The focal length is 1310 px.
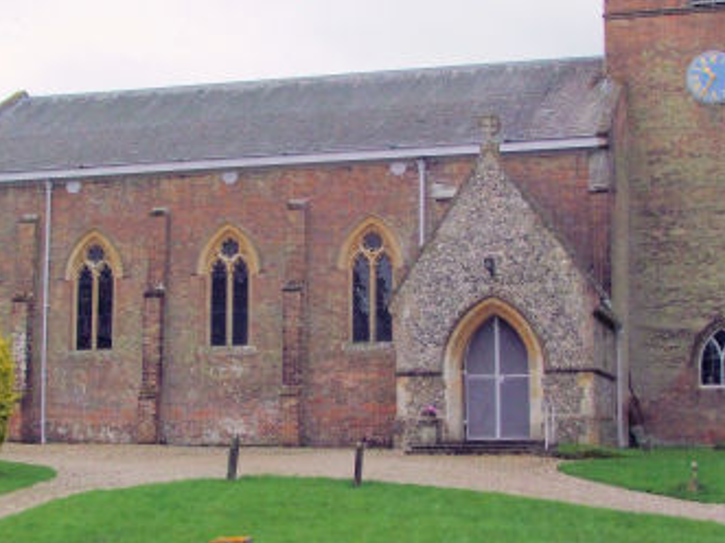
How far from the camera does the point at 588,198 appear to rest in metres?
31.0

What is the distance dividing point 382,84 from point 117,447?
12674 mm

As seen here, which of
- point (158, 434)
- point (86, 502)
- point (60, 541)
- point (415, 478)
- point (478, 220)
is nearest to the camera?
point (60, 541)

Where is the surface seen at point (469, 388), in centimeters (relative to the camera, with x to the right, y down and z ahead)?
(244, 266, 2973)

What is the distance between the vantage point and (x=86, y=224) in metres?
35.7

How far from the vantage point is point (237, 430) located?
3344cm

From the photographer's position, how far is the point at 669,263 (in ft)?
106

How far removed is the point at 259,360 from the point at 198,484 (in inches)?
514

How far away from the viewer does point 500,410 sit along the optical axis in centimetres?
2958

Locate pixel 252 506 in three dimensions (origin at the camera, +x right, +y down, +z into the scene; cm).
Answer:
(-150, 322, 1784)

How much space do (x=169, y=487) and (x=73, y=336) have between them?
15823 mm

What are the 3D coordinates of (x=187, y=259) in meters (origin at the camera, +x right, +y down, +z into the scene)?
(-4.68, -0.32, 34.77)

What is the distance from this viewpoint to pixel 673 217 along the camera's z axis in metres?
32.6

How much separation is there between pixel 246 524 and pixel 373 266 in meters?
17.4

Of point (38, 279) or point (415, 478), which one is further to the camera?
point (38, 279)

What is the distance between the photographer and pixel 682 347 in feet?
105

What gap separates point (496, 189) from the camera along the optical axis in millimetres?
28250

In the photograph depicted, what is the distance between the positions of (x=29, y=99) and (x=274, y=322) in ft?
44.7

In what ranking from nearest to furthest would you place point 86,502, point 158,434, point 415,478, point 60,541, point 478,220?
point 60,541 → point 86,502 → point 415,478 → point 478,220 → point 158,434

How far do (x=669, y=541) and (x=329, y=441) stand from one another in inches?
688

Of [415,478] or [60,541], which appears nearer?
[60,541]

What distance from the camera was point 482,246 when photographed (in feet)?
93.0
